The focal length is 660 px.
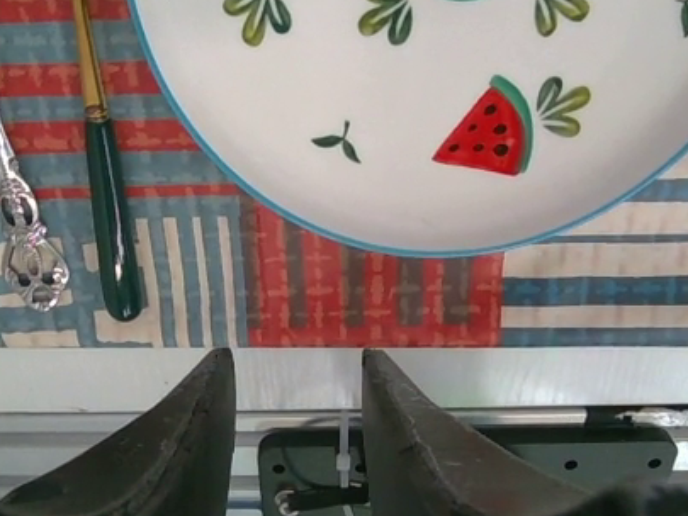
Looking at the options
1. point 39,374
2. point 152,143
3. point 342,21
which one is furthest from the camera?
point 39,374

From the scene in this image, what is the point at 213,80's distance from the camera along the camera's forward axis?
224 mm

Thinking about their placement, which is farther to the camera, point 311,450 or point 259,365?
point 311,450

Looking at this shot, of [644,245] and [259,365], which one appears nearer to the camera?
[644,245]

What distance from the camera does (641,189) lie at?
23.7 centimetres

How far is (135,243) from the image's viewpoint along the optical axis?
0.860 feet

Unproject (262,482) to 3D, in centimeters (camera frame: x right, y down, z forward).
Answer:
(-4.1, 11.3, 32.5)

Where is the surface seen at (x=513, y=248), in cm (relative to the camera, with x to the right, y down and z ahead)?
(6.2, -0.3, 24.7)

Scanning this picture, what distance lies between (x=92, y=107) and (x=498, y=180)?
5.86 inches

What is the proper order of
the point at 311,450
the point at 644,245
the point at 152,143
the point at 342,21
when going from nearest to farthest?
the point at 342,21 → the point at 152,143 → the point at 644,245 → the point at 311,450

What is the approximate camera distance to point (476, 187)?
0.25 meters

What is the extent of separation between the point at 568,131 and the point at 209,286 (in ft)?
0.49

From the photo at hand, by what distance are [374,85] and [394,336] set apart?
4.20 inches

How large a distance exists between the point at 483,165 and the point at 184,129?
0.11 m

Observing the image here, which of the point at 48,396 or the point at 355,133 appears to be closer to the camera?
the point at 355,133

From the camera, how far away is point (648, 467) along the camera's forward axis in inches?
12.84

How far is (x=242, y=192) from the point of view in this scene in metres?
0.26

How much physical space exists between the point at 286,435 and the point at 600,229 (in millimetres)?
169

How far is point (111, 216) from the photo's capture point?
247 mm

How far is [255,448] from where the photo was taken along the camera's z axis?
32.2 cm

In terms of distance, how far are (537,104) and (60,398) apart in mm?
243

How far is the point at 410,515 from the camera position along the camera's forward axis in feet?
0.27

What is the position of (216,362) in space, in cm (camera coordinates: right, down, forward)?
(-2.6, 2.1, 13.0)
